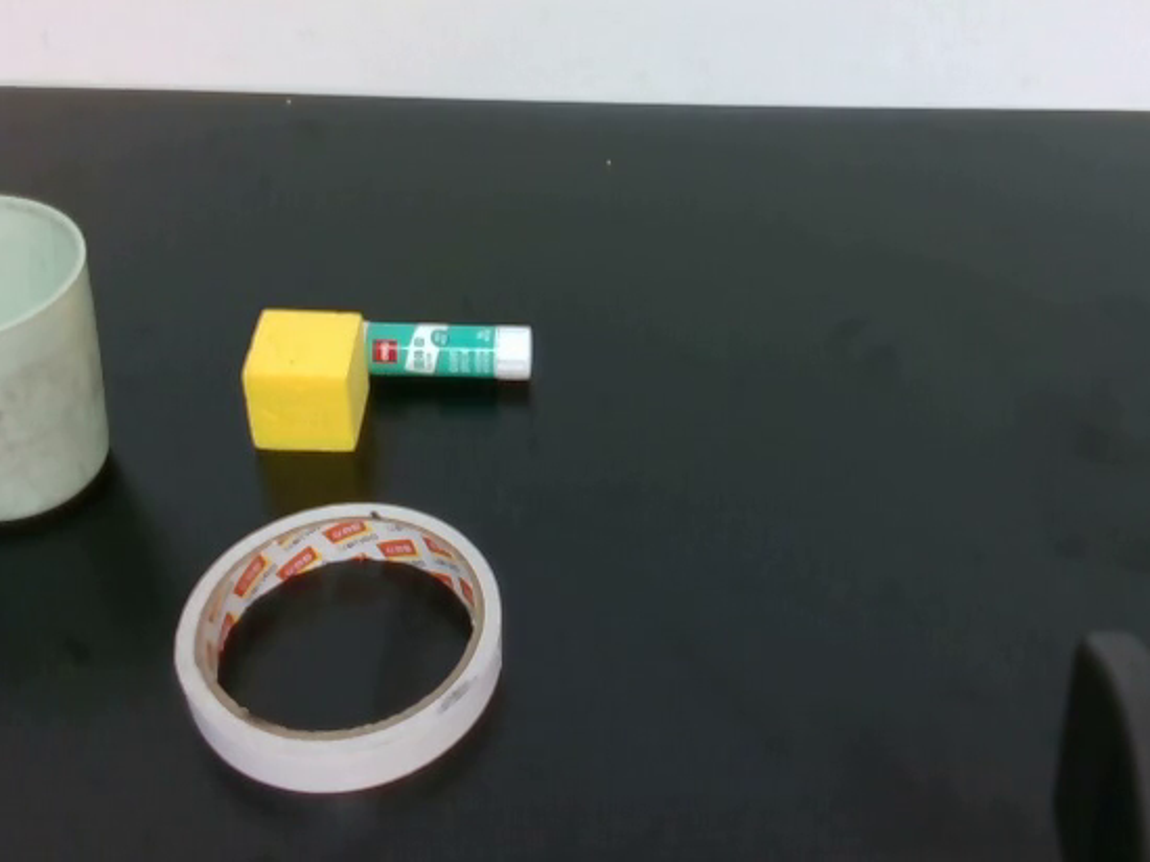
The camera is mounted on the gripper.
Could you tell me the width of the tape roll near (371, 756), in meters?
Just about 0.091 m.
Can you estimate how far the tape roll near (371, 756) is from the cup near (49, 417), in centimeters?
Roughly 15.8 cm in a straight line.
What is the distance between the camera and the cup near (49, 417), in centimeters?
About 40.6 cm from the camera.
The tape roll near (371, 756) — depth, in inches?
About 13.7 in.
